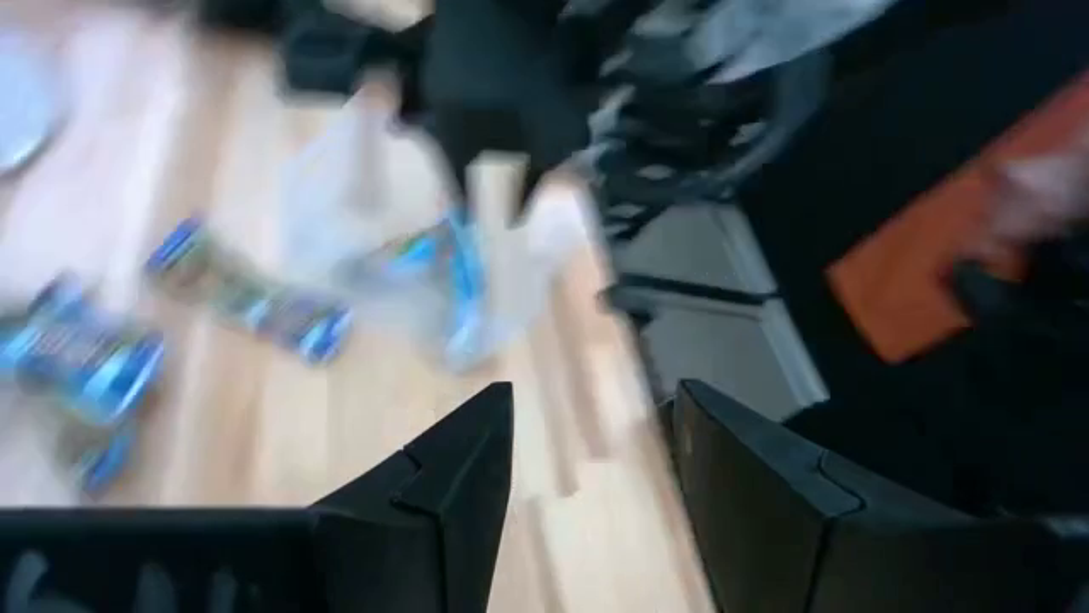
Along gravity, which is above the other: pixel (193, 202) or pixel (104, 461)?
pixel (104, 461)
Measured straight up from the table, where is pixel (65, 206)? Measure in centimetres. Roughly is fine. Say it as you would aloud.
zero centimetres
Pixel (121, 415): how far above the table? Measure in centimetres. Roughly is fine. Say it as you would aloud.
three centimetres
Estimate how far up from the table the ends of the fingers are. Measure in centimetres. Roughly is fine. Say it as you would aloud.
twenty-eight centimetres
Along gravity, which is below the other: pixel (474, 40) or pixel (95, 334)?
pixel (95, 334)
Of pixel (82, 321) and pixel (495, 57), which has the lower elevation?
pixel (82, 321)
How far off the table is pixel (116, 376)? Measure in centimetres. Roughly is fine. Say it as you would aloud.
three centimetres
